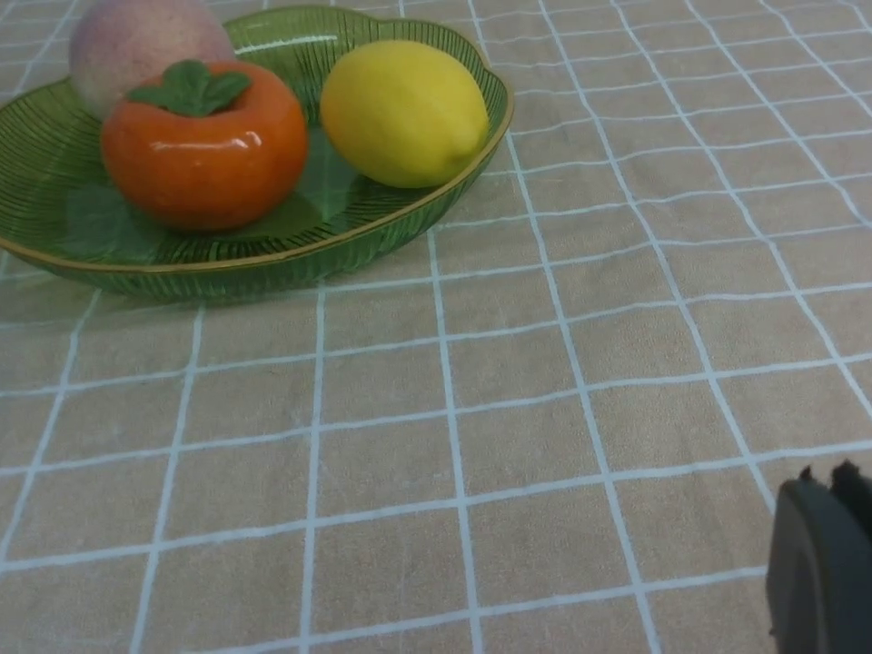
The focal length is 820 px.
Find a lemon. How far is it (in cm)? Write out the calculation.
Pixel: (403, 113)
Endpoints: (342, 56), (466, 167)
Size in the image = sqrt((466 - 342)**2 + (167 - 56)**2) = 166 px
Actual size ~ 7.5 cm
Distance = focal length * actual size / size in the image = 820 * 7.5 / 166 = 37.0 cm
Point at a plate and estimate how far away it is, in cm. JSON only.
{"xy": [24, 183], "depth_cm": 38.6}
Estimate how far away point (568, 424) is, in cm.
28.7
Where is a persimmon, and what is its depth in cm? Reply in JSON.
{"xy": [204, 151], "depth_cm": 33.6}
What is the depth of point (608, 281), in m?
0.344
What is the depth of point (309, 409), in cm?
29.8
